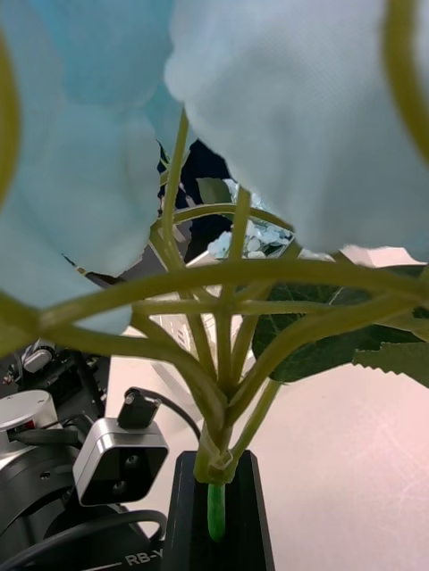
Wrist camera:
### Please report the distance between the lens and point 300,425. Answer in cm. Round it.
Roughly 46 cm from the viewpoint.

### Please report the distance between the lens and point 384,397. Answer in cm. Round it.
Roughly 42 cm from the viewpoint.

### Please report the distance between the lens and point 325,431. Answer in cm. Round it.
Roughly 43 cm from the viewpoint.

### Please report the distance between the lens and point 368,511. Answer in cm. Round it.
Roughly 35 cm from the viewpoint.

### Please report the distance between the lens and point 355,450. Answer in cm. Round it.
Roughly 40 cm from the viewpoint.

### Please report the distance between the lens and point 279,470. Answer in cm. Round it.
Roughly 43 cm from the viewpoint.

